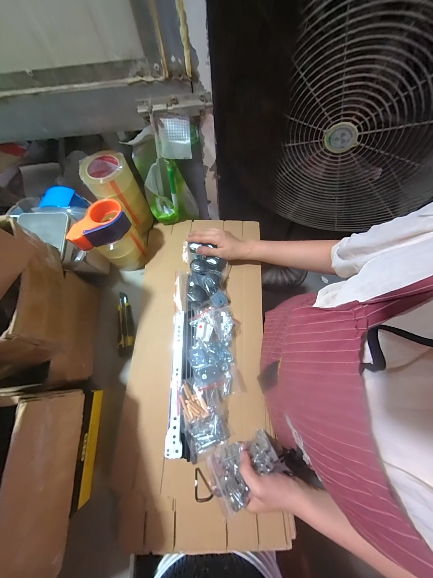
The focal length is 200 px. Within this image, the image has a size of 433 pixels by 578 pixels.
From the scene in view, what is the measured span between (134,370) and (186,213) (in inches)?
20.14

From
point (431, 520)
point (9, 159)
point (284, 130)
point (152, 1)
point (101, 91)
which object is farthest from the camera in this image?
point (9, 159)

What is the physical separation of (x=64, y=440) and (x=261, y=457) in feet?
1.143

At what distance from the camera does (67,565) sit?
0.420 meters

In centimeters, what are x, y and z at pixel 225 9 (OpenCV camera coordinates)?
(1.9, -57.6, 41.0)

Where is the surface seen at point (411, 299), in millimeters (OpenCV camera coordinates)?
(176, 9, 179)

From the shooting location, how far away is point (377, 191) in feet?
1.835

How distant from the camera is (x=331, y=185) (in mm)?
611

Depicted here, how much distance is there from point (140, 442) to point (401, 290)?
0.529 meters

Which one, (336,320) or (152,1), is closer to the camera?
(336,320)

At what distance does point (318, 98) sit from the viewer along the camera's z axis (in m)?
0.436

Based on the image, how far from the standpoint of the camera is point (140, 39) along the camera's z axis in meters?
0.328

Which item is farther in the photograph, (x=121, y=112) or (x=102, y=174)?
(x=102, y=174)

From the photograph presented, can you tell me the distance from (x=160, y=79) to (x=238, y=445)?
28.57 inches

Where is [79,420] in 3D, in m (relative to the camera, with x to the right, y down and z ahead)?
(-0.250, 0.240, 0.364)

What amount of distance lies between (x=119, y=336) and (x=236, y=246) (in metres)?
0.390

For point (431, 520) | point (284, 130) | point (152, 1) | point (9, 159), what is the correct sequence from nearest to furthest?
point (431, 520), point (152, 1), point (284, 130), point (9, 159)

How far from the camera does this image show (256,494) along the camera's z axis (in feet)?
1.079

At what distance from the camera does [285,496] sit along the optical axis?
1.071 ft

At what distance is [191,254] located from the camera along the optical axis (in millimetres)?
558

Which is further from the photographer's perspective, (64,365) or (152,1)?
(64,365)

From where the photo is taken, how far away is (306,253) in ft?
1.565

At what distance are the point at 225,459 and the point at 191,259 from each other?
463 mm
